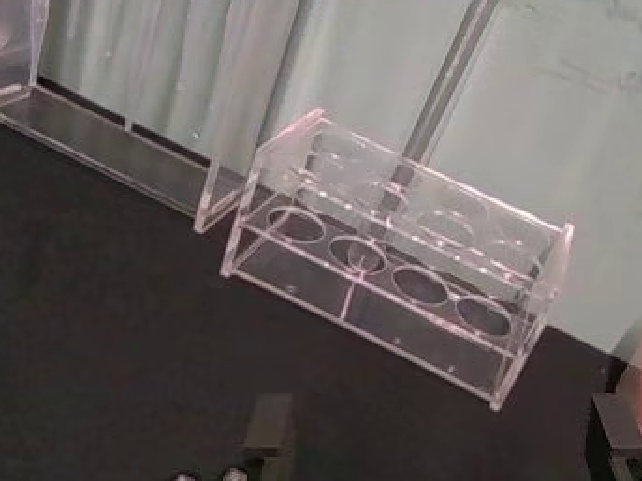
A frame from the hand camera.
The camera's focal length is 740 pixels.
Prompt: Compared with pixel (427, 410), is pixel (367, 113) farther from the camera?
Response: Yep.

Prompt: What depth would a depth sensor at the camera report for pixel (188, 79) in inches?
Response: Around 17.8 inches.

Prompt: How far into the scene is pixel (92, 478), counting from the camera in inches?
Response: Around 10.7 inches.

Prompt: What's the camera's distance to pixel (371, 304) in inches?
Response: Around 15.4 inches.

